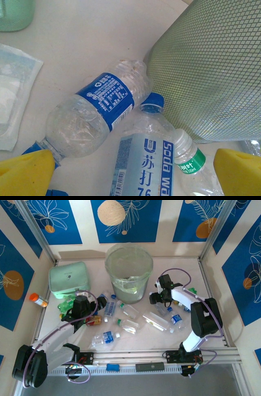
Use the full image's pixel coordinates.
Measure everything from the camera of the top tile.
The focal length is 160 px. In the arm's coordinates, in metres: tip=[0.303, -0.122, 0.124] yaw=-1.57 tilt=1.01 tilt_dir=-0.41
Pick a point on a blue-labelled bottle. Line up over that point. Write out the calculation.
Blue-labelled bottle: pixel (104, 106)
Where the gripper would land: (80, 165)
Gap right in the picture: about 0.000 m
Gap up in the picture: about 0.050 m
Picture right, in the arm's axes = (cos(yaw), sin(yaw)) = (cos(-1.57), sin(-1.57)) = (0.001, -1.000)
Picture up, in the arm's axes = (-sin(yaw), cos(yaw)) = (1.000, 0.001)
Move = gap right * picture right + gap up * picture up = 0.000 * (0.001, -1.000) + 0.050 * (1.000, 0.001) = (0.050, 0.000) m
New position = tip + move = (0.303, -0.122) + (0.050, 0.000) = (0.353, -0.122) m
Distance to move = sqrt(0.050^2 + 0.000^2) = 0.050 m
Lined up to begin with (within 0.02 m)? 0.050 >= 0.02, so no
